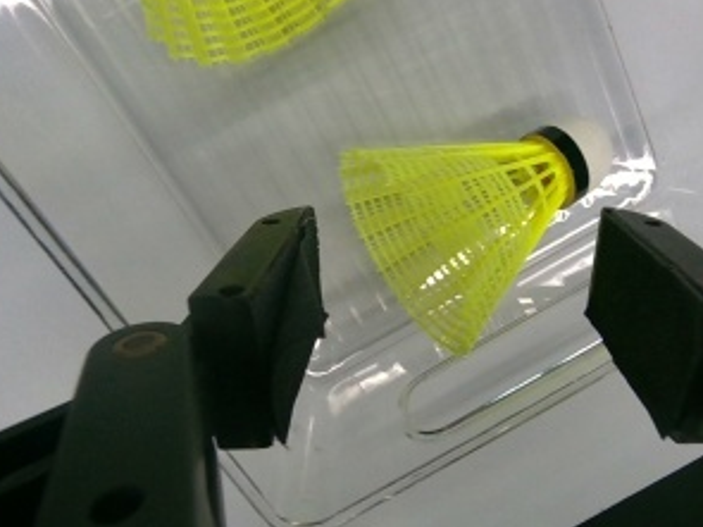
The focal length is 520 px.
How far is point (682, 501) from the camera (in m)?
0.24
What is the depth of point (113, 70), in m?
0.15
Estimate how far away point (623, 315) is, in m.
0.10
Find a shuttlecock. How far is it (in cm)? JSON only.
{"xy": [463, 232], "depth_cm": 14.4}
